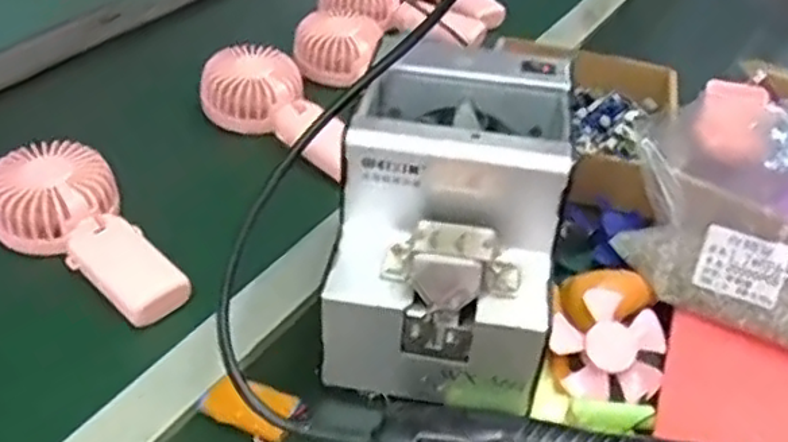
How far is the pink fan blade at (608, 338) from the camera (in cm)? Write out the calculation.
Opposite edges: (549, 345), (666, 345)
Actual size ≈ 7.3 cm
Size in the image = 666 − 549 = 117 px
Focal length ≈ 820 px
Distance from the camera = focal length × actual size / size in the image = 820 × 7.3 / 117 = 51.2 cm
